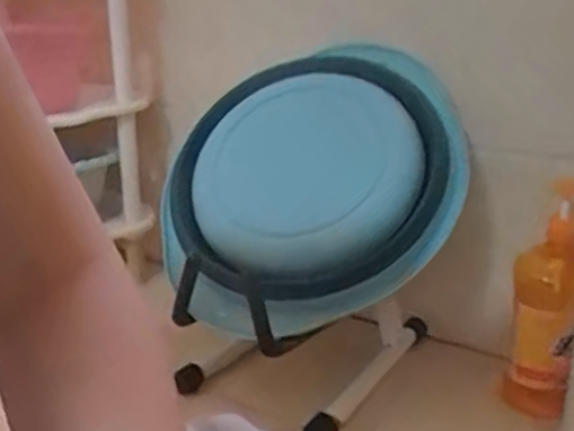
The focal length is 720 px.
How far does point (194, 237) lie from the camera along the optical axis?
0.83 meters

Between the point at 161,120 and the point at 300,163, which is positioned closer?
the point at 300,163

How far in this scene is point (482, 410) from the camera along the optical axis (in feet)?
3.01

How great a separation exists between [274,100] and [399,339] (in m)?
0.36

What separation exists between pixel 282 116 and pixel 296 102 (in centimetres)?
2.4

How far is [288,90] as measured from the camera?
0.87 metres

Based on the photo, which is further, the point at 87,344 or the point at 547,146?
the point at 547,146

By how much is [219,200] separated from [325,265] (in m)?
0.16

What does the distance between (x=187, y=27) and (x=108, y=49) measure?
0.12m

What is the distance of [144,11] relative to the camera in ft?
3.52

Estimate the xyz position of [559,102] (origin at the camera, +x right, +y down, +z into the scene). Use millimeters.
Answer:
(302, -126, 797)

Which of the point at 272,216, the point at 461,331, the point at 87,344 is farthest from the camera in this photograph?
the point at 461,331

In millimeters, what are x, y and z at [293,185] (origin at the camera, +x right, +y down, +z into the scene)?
(8, -36, 867)

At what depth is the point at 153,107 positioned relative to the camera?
3.772 ft

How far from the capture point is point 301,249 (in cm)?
85.5

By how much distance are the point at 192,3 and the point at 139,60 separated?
12.3 centimetres

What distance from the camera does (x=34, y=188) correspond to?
0.29 meters

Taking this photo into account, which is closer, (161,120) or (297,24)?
(297,24)

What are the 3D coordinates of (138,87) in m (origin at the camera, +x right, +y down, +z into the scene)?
(-0.230, -0.198, 1.116)

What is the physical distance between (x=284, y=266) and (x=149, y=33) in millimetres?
465

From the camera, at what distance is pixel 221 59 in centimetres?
105.0

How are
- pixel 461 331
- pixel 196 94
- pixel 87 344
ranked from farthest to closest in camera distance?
pixel 196 94 > pixel 461 331 > pixel 87 344
